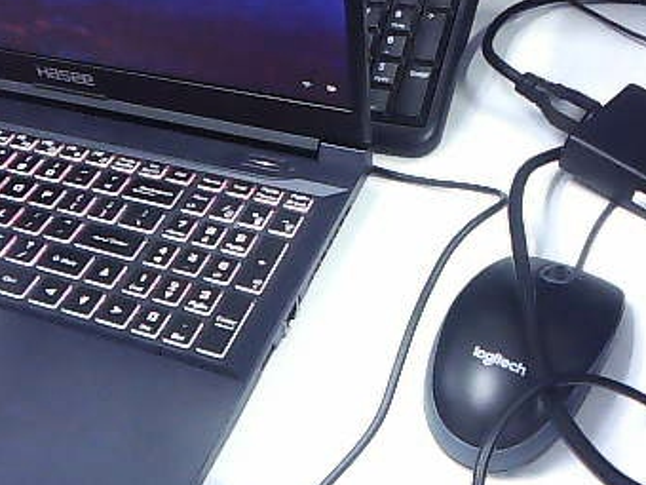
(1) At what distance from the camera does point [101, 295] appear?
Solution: 0.387 metres
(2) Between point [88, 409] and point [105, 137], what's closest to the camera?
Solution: point [88, 409]
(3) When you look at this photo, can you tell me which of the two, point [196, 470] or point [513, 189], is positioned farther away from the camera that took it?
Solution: point [513, 189]
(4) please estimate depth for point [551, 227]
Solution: 0.426 metres
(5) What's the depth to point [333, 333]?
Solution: 0.382 metres
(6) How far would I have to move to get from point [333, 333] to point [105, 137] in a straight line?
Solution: 0.184 metres
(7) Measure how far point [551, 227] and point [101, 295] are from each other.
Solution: 0.217 metres
